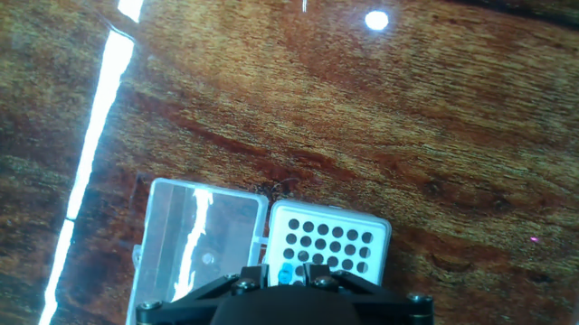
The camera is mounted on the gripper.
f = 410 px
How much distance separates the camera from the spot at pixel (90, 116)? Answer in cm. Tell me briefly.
Close to 35.1 cm.
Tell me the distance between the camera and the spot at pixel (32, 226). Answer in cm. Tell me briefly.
About 35.1 cm.
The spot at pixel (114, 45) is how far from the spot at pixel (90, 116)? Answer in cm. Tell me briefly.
Looks like 6.5 cm.
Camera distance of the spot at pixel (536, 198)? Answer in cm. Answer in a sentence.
I'd estimate 34.4 cm.
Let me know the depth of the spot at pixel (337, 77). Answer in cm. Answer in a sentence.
It's roughly 34.8 cm from the lens.
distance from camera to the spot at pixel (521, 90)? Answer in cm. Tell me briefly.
Roughly 34.5 cm from the viewpoint.
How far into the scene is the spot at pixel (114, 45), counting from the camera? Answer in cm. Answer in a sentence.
The camera is 35.1 cm from the spot at pixel (114, 45).
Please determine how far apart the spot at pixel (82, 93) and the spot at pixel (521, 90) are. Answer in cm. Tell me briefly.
About 37.2 cm.
